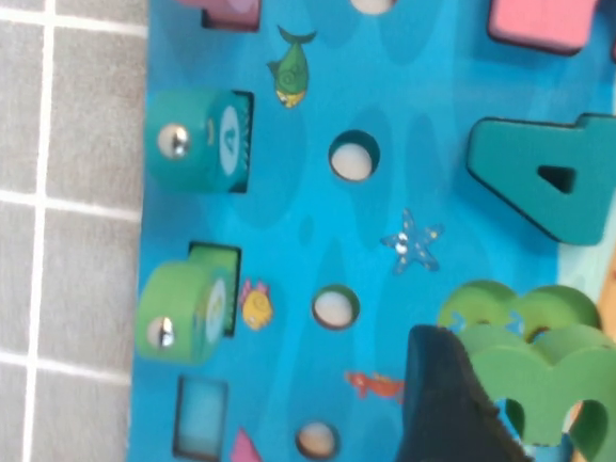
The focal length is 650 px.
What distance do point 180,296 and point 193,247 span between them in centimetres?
3.2

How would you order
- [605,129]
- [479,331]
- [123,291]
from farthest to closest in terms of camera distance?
1. [123,291]
2. [605,129]
3. [479,331]

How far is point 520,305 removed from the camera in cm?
15.7

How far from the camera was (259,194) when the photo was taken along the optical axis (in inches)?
6.37

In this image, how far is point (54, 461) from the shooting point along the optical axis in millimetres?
202

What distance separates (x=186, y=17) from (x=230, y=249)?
5.7cm

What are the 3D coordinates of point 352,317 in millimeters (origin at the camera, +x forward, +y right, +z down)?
(165, 11, 22)

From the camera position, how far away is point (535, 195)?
14.5 cm

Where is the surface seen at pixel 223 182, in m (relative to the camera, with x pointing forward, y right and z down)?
(0.142, -0.018, -0.011)

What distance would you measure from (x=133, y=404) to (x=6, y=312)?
50 millimetres

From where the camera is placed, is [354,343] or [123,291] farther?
[123,291]

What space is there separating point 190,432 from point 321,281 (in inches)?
2.27

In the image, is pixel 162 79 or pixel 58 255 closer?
pixel 162 79

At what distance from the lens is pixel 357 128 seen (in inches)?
6.10

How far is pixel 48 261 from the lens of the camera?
19.0cm

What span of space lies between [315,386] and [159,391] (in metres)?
0.043

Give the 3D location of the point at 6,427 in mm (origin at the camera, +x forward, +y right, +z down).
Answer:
(203, -93, 61)

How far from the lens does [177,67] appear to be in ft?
0.520

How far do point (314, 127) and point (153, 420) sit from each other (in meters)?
0.092

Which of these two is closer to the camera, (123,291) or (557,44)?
(557,44)

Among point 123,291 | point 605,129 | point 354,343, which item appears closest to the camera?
point 605,129

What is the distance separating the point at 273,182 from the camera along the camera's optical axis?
0.527 ft

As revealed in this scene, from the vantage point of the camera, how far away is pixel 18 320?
0.195 m
